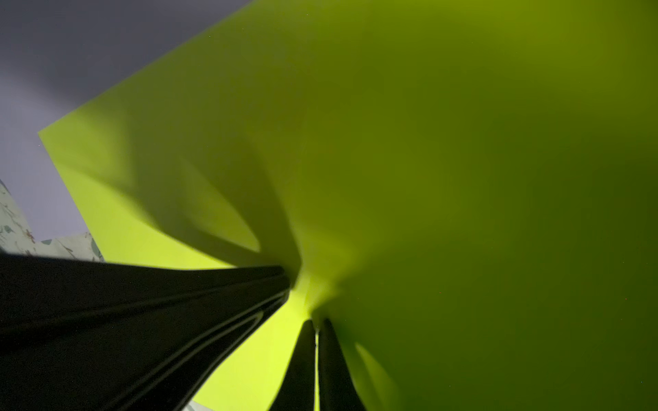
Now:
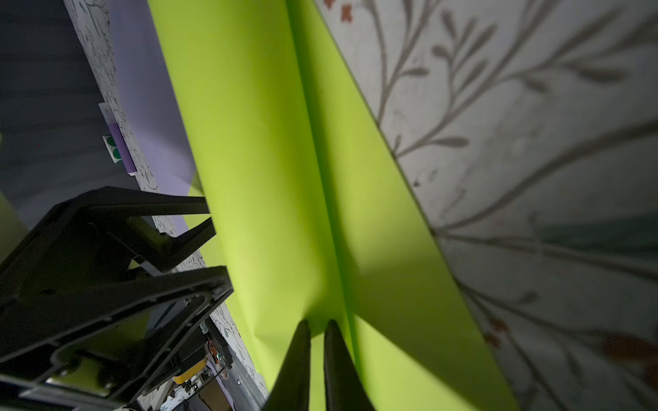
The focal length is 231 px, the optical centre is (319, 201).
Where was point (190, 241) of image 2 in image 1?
moved
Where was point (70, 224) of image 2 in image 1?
moved
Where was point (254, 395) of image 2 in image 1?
out of view
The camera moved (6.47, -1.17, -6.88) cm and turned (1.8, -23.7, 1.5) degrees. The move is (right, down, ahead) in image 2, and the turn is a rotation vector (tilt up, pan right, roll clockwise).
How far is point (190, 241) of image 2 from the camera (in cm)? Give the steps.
Same point in image 1: it moved, so can't triangulate
Depth by eye ≈ 15.6 cm
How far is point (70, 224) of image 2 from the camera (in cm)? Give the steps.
Same point in image 1: it moved, so can't triangulate
Depth by eye ≈ 11.2 cm
